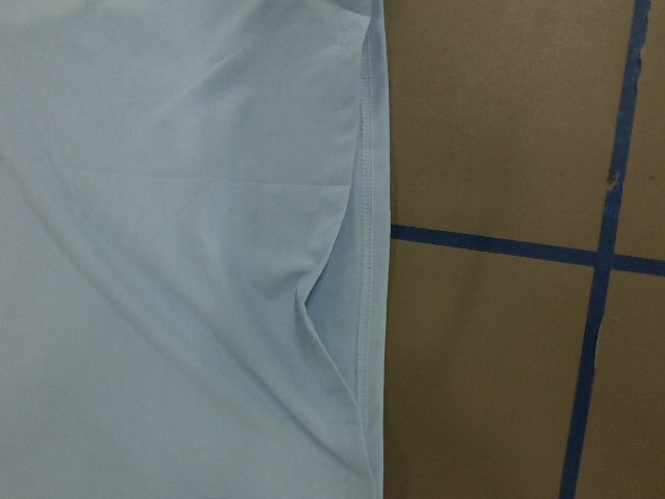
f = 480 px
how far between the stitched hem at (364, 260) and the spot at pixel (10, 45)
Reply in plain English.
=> The vector from the stitched hem at (364, 260) to the spot at pixel (10, 45) has a length of 314 mm.
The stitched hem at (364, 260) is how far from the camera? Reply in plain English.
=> In this image, the depth of the stitched hem at (364, 260) is roughly 328 mm.
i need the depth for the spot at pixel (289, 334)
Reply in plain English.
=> The camera is separated from the spot at pixel (289, 334) by 332 mm.
